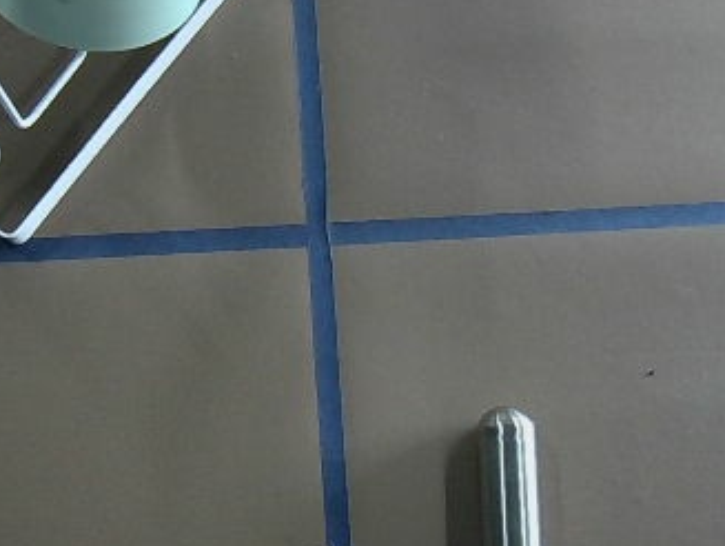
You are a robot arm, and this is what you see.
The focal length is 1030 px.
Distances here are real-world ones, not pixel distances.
The direct distance between point column 340, row 469 and point column 233, row 45 works out to 7.2 inches.
The camera sees point column 404, row 258 at a depth of 17.0 inches.
The Euclidean distance from point column 462, row 260 to point column 287, row 49 measures 4.6 inches.
The vector from point column 54, row 338 to point column 404, row 258 has a length of 5.8 inches.
In camera coordinates, point column 233, row 45 has a depth of 17.5 inches.
The estimated depth of point column 340, row 469 from the camera is 16.3 inches.
The estimated depth of point column 54, row 338 from the camera is 16.4 inches.
